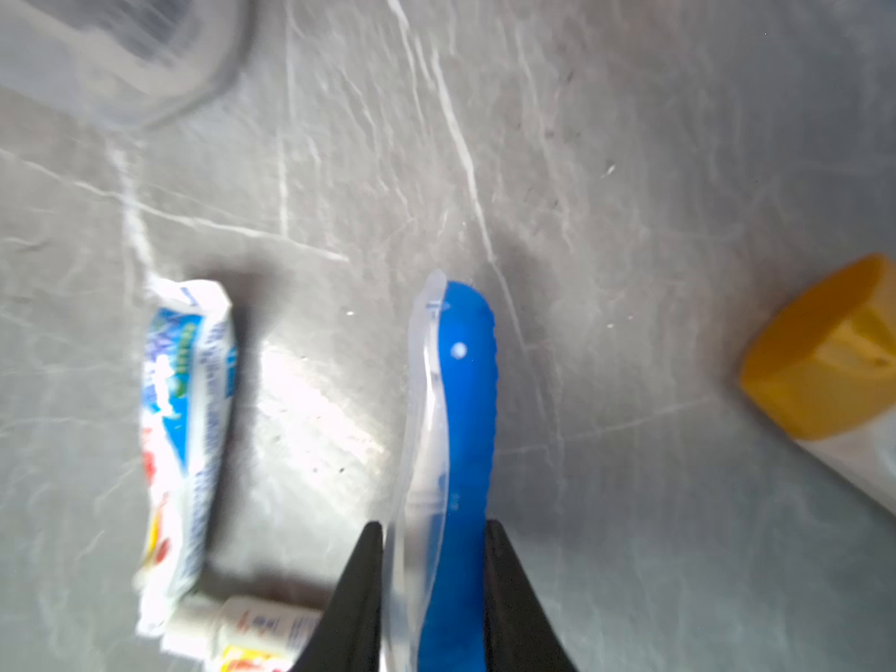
I want to know how far the toothpaste tube located at (189, 367) is from the camera. Answer in a sentence.
From the lens, the toothpaste tube located at (189, 367) is about 0.103m away.
If you measured straight from the lid located at (192, 624) to the toothpaste tube located at (189, 367) with a ruler, what would you get? Answer in a sentence.
Measured point to point, the lid located at (192, 624) and the toothpaste tube located at (189, 367) are 0.075m apart.
How far into the scene is the lid located at (192, 624), counting from the camera? Answer in a sentence.
The lid located at (192, 624) lies at roughly 0.114m from the camera.
How long is the toothpaste tube located at (189, 367) at its longest point? Answer in a sentence.
A ruler laid along the toothpaste tube located at (189, 367) would read about 0.096m.
